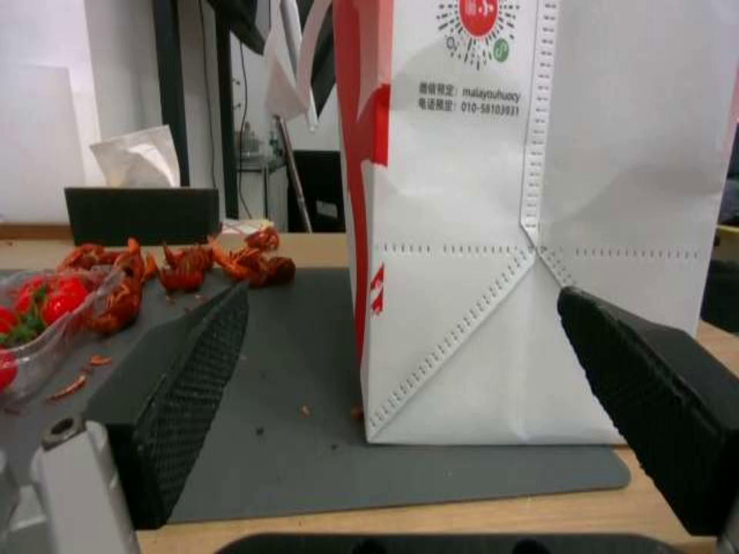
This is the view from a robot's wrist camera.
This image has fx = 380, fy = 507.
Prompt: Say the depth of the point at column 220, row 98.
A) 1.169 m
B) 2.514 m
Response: A)

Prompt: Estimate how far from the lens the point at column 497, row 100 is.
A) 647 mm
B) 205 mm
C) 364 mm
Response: B)

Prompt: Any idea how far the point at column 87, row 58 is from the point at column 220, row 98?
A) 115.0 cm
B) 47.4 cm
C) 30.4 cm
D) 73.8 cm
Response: B)

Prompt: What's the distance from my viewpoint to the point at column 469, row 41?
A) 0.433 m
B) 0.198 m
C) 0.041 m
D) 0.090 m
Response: B)

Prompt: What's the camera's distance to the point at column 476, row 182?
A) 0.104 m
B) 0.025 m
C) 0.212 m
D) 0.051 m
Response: C)

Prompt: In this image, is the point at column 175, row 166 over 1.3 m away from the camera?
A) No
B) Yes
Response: A)

